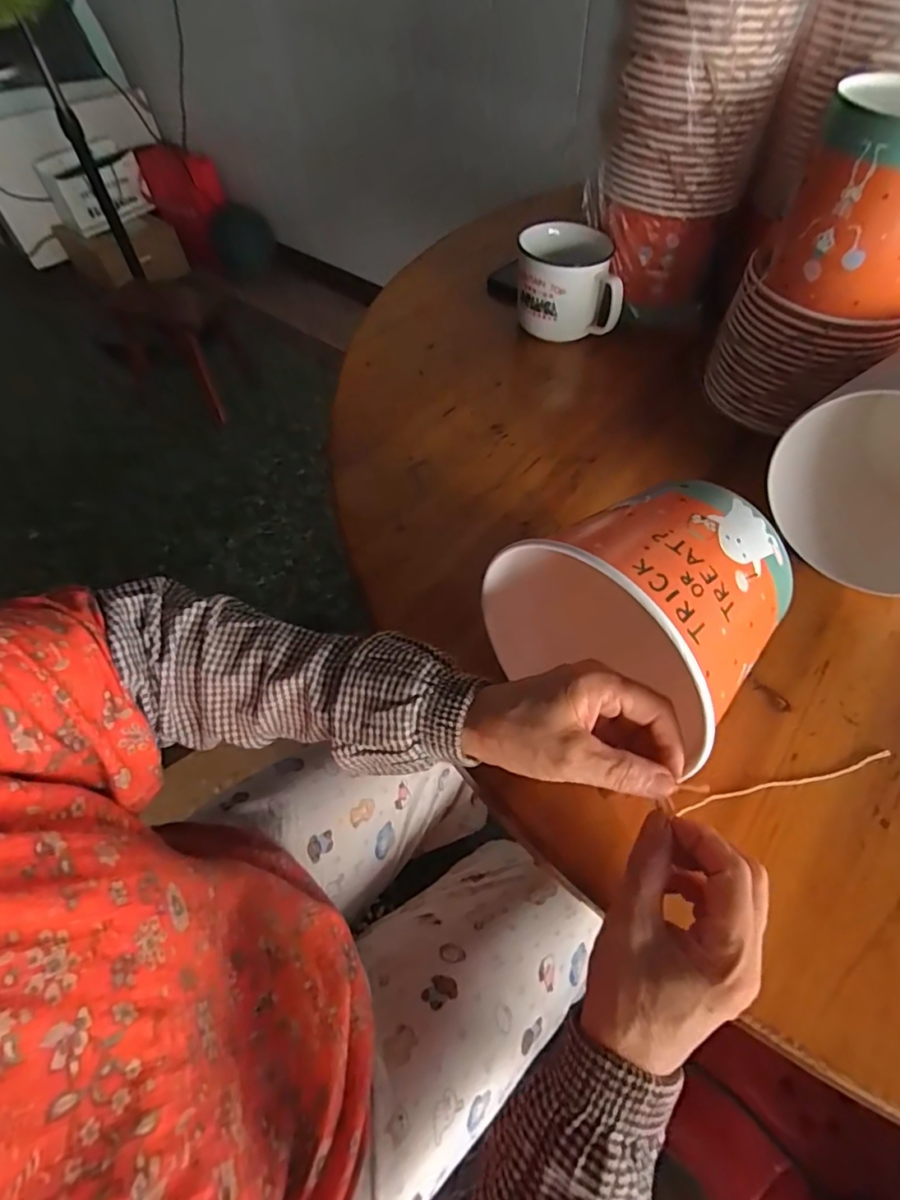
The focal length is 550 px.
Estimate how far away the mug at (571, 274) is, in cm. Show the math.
Endpoints: (567, 221), (567, 343)
True size: about 14.3 cm
Size in the image = 343 - 221 = 122 px
Distance = focal length * true size / size in the image = 550 * 14.3 / 122 = 64.5 cm
